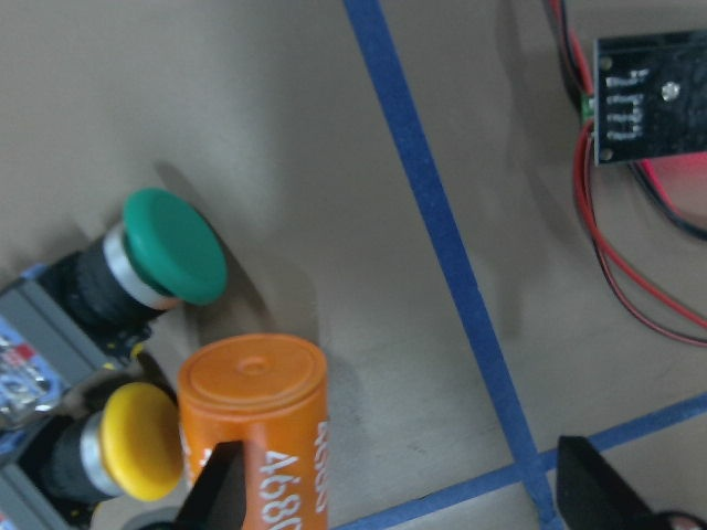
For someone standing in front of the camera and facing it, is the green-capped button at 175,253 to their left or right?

Right.

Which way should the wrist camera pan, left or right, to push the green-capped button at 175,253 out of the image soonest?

Right.

